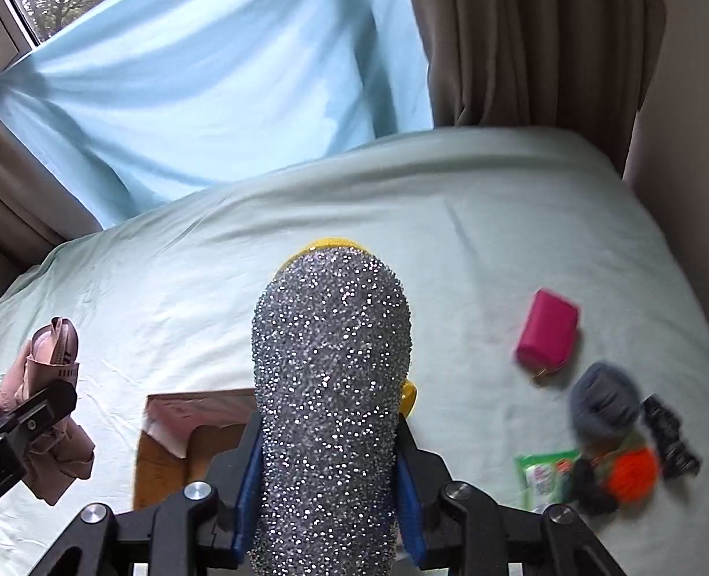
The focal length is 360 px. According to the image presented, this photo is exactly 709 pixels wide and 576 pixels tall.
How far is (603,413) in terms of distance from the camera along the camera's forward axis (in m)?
0.273

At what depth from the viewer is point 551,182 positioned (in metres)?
0.529

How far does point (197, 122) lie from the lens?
0.791 m

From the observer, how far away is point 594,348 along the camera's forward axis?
36.1 cm

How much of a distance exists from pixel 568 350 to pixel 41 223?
131.5cm

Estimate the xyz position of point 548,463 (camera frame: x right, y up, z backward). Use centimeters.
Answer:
(20.9, -17.6, -30.2)

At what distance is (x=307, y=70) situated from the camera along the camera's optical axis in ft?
2.398

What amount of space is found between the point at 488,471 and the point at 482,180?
1.484ft

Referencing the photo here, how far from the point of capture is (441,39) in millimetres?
519

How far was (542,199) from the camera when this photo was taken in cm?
51.4

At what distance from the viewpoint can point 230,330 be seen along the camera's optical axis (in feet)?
1.644

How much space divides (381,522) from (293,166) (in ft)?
2.188

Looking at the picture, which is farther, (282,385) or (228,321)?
(228,321)

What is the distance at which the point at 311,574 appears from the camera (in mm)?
70

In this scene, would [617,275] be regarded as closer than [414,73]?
Yes

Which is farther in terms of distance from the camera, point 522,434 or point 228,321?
point 228,321

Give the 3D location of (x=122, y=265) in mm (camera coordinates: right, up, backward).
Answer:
(-524, 67, -687)

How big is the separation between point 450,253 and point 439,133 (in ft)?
0.927

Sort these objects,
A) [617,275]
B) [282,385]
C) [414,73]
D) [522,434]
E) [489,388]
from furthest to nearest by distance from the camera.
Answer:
1. [414,73]
2. [617,275]
3. [489,388]
4. [522,434]
5. [282,385]

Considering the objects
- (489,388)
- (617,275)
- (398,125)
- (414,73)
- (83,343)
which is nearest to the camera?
(489,388)

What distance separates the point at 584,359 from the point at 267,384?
0.404 meters

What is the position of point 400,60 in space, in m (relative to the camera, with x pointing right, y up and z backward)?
(0.117, 0.543, -0.717)

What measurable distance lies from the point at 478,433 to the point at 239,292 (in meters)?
0.399
